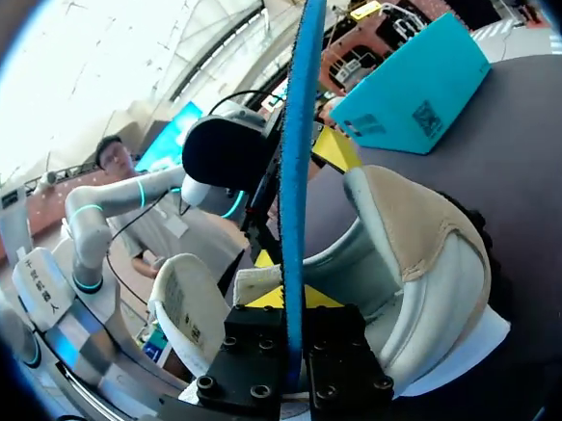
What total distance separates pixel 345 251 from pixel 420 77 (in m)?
0.278

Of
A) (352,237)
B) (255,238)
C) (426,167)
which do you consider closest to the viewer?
(352,237)

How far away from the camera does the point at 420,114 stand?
21.1 cm

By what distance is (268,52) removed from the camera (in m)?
5.056

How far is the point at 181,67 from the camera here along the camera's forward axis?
13.559ft

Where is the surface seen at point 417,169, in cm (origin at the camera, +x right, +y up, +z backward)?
(19.3, 6.0, -23.7)

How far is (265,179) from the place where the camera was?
0.201m

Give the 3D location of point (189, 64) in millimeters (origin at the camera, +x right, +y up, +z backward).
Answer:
(-2669, 4096, -4190)

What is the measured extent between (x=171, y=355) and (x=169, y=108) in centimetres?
614.5

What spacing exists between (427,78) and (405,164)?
0.148m

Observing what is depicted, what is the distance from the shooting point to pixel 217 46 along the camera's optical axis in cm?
416.4

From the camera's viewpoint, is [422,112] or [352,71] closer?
[422,112]

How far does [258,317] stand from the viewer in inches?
2.90

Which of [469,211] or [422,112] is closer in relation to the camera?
[469,211]

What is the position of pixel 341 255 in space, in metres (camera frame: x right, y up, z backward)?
(0.037, -0.028, -0.117)

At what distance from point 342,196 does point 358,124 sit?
16.8cm

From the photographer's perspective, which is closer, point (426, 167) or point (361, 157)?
point (426, 167)

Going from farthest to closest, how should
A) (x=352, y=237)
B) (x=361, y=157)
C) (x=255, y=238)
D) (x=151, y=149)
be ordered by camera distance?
(x=151, y=149)
(x=361, y=157)
(x=255, y=238)
(x=352, y=237)

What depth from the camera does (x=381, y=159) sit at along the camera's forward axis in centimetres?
37.1

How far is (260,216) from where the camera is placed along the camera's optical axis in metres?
0.210

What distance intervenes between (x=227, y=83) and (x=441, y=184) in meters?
6.785

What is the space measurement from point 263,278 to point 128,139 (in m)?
6.528

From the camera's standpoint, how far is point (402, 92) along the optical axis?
0.672ft
